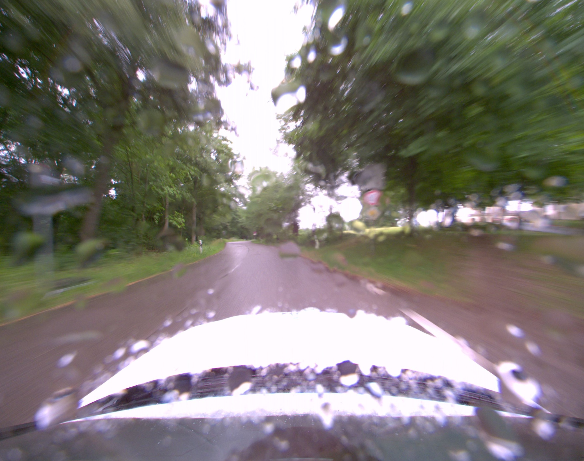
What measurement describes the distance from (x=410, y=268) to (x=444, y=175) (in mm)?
8135

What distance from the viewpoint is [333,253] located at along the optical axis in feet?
37.4

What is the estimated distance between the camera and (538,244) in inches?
241

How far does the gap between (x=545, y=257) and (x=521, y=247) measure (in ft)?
2.73

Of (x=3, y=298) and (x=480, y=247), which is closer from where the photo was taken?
(x=3, y=298)

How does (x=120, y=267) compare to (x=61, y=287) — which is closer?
(x=61, y=287)

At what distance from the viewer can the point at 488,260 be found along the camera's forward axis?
6033 mm

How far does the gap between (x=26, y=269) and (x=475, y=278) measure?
11.1m

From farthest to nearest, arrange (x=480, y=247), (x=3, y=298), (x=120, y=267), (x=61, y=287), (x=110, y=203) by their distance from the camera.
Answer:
(x=110, y=203)
(x=120, y=267)
(x=480, y=247)
(x=61, y=287)
(x=3, y=298)

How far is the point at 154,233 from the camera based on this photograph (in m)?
19.5

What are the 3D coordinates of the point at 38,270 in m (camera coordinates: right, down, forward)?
(-6.55, 1.02, 5.55)

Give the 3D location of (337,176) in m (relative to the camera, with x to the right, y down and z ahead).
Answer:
(1.91, -2.37, 9.98)

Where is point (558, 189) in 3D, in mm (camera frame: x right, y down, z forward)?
(25985, -3858, 21646)

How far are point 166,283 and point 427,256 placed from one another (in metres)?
8.08

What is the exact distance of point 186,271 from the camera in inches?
332

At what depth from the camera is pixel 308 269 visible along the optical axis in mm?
8250

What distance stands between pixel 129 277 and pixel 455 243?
10652mm

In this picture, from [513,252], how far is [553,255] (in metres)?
0.72

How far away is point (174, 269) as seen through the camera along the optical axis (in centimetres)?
906

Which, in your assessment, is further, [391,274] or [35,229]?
[35,229]

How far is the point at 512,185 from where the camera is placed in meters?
21.5

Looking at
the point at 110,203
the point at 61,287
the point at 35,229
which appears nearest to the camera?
the point at 61,287

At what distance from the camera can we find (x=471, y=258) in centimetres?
621
